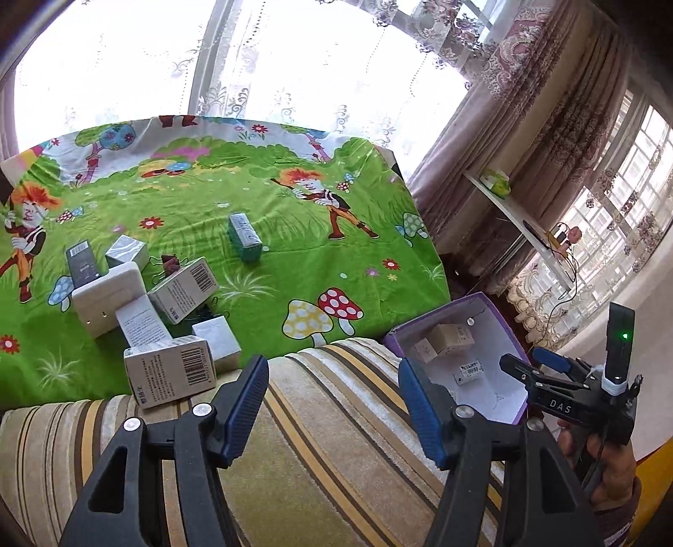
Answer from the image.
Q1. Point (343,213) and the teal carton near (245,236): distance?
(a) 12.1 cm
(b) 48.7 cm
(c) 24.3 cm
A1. c

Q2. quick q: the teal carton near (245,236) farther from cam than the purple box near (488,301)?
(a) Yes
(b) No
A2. b

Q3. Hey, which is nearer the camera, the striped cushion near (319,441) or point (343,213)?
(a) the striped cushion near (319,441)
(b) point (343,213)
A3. a

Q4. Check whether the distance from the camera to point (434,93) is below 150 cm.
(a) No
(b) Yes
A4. b

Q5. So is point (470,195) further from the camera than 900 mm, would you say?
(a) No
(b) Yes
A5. b

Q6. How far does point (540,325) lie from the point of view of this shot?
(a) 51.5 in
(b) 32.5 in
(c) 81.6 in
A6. a

